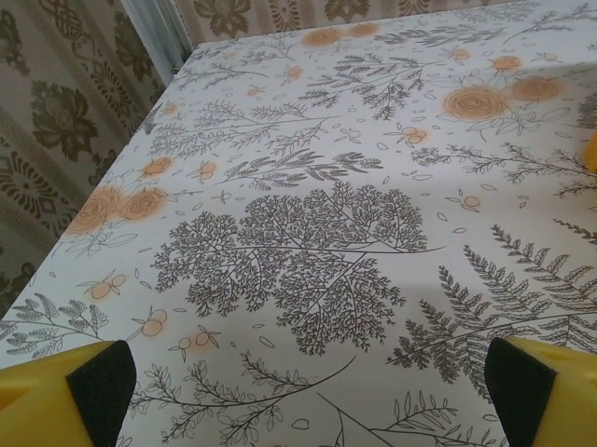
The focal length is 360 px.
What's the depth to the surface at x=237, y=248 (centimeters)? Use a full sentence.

Along the camera's viewing axis, the surface at x=237, y=248 is 21.1 cm out.

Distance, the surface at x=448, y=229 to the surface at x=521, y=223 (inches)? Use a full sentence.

The surface at x=521, y=223 lies at a distance from the surface at x=448, y=229 of about 1.4 in.

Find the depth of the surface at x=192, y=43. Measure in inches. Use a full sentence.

Measured from the camera, the surface at x=192, y=43 is 17.4 in away.

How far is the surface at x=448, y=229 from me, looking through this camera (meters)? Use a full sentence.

Seen from the camera, the surface at x=448, y=229 lies at a depth of 0.190 m.

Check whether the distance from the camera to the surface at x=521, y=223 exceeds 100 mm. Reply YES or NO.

YES

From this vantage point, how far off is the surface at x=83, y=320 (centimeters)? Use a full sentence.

From where the picture was taken, the surface at x=83, y=320 is about 20.0 cm away.

